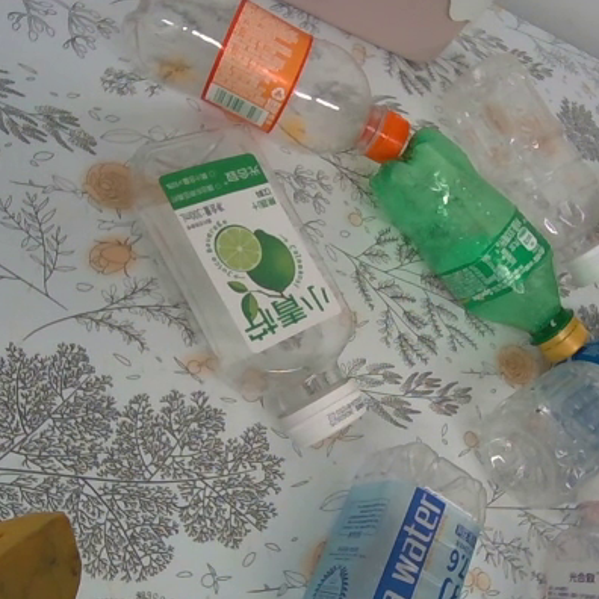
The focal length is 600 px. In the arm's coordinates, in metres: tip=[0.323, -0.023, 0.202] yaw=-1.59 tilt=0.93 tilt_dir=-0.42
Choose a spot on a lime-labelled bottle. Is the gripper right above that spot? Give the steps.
Lime-labelled bottle: pixel (274, 318)
Where the gripper would land: (160, 553)
Gap right in the image ≈ 0.034 m
Gap up in the image ≈ 0.100 m
Image right, in the arm's axes = (cos(yaw), sin(yaw)) = (cos(-1.59), sin(-1.59)) = (-0.019, -1.000)
Image up, in the arm's axes = (-sin(yaw), cos(yaw)) = (1.000, -0.019)
Move = gap right × image right + gap up × image up = 0.034 × (-0.019, -1.000) + 0.100 × (1.000, -0.019) = (0.099, -0.036) m
Target = tip + move = (0.323, -0.023) + (0.099, -0.036) = (0.422, -0.059) m
Length of the move = √(0.099² + (-0.036)²) = 0.105 m
Lined up (within 0.02 m)? 0.105 ≥ 0.02, so no
